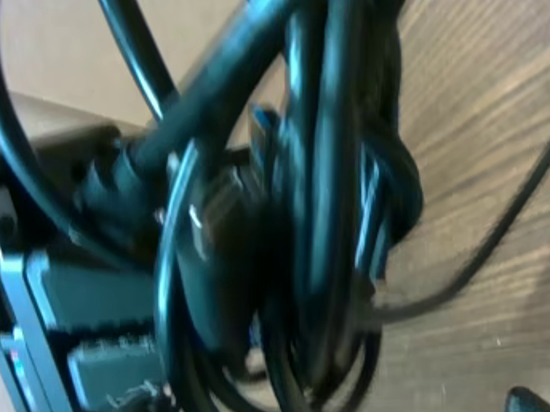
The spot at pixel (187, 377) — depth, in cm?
roughly 9.3 cm
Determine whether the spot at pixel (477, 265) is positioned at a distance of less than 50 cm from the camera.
yes
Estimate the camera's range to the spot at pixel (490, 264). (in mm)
roughly 214 mm
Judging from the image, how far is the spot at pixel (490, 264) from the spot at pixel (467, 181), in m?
roughly 0.045 m
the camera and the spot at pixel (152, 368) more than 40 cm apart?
no
